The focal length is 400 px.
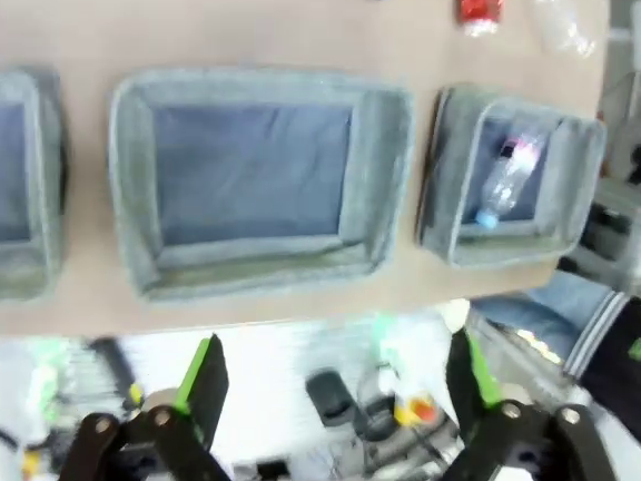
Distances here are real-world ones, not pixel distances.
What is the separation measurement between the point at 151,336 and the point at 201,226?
30.7 cm

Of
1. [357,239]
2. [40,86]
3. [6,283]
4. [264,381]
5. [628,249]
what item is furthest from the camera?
[628,249]

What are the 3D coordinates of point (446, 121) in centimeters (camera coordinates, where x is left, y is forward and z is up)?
(-15.4, 46.1, 14.4)

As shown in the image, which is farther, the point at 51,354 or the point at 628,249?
the point at 628,249

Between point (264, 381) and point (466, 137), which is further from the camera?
point (264, 381)

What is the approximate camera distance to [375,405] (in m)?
0.896

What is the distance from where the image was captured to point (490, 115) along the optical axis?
49.7cm

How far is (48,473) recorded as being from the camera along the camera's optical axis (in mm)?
645

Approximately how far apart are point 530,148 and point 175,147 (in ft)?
1.487

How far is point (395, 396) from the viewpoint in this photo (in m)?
0.888

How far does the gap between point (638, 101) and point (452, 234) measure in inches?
100.16

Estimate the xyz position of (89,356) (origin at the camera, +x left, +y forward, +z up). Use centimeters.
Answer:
(38.5, 58.0, -19.6)

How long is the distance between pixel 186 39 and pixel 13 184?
23.5 cm

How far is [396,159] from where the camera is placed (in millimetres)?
416

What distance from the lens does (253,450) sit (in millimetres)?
844

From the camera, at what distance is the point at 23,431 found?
453 mm

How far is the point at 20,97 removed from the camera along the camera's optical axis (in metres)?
0.300

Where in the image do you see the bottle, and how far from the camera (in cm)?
[506,170], 50.7 cm
